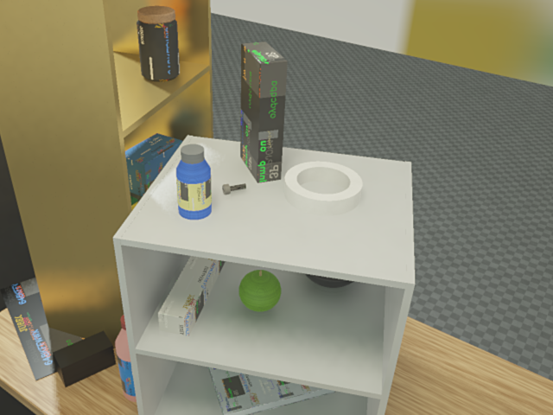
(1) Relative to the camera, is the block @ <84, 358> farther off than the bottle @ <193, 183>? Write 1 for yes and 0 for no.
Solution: 1
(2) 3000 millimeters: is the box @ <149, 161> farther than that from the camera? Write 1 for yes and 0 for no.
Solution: 0
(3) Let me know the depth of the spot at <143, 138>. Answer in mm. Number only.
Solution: 1206
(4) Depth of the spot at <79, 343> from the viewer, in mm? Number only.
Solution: 1015
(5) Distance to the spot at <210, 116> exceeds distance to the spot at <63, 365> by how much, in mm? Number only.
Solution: 151
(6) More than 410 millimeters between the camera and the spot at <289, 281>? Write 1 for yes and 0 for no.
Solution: 1
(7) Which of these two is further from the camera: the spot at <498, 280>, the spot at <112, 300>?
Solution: spot at <498, 280>
